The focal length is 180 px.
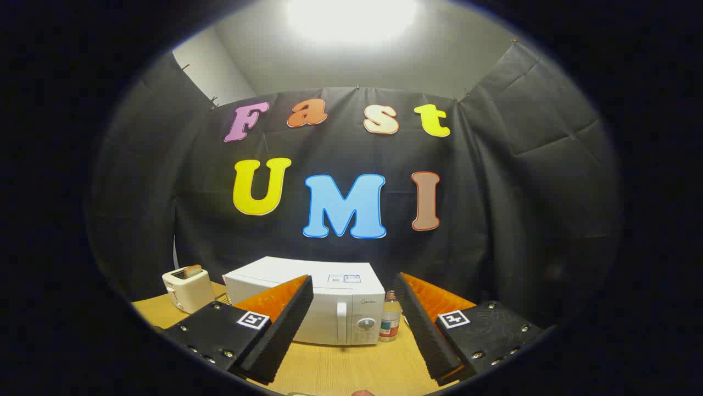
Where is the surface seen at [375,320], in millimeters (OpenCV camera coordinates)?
(45, 311, 340)

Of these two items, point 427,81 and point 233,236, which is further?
point 427,81

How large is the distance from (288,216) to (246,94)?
212.9 centimetres

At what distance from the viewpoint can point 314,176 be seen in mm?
766

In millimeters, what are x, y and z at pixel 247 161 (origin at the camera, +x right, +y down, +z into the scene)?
(-555, -255, 771)

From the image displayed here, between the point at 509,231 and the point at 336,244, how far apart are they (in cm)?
75.1

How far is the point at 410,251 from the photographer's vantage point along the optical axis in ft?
2.420

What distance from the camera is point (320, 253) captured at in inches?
28.66

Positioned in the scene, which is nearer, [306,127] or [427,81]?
[306,127]

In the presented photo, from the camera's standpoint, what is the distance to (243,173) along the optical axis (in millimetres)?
760

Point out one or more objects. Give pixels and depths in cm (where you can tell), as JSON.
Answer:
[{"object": "worktop", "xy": [351, 366]}, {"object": "nearby microwave", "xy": [329, 305], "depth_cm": 33.7}]

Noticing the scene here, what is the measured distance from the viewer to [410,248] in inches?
29.08

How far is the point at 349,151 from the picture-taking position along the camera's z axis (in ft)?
2.593

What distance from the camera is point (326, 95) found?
0.854m

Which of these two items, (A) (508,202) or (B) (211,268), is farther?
(B) (211,268)

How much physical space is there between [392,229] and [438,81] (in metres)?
1.915

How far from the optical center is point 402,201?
2.492ft

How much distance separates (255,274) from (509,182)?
101.1 centimetres
